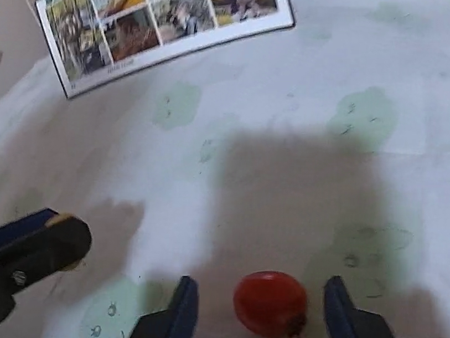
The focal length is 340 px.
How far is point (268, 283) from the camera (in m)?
0.125
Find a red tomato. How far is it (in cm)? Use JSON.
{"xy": [270, 304], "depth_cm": 12.0}
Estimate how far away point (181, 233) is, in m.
0.182
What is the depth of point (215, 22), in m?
0.329
